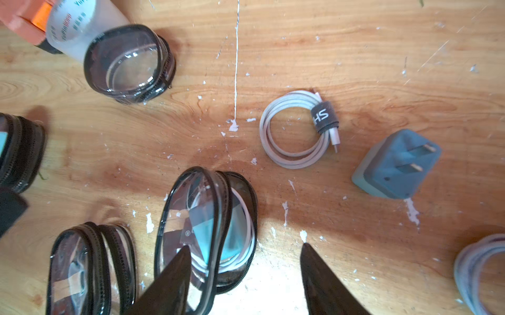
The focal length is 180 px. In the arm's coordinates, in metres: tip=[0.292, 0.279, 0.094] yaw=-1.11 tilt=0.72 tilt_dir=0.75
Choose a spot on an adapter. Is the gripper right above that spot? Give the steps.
Adapter: at (393, 168)
Going straight down, the gripper lands at: (268, 228)
Error right in the image ≈ 0.090 m
Error up in the image ≈ 0.046 m
Image right, in the arm's axes = (cos(yaw), sin(yaw)) = (cos(-1.11), sin(-1.11)) = (0.445, -0.896)
Image up, in the arm's axes = (-sin(yaw), cos(yaw)) = (0.896, 0.445)
Move = error right · image right + error up · image up = 0.090 · (0.445, -0.896) + 0.046 · (0.896, 0.445) = (0.081, -0.060) m
Target = tip + move = (0.292, 0.279) + (0.081, -0.060) = (0.373, 0.219) m
Distance to move = √(0.081² + (-0.060)²) = 0.101 m
Lined up (within 0.02 m)? 0.101 ≥ 0.02, so no
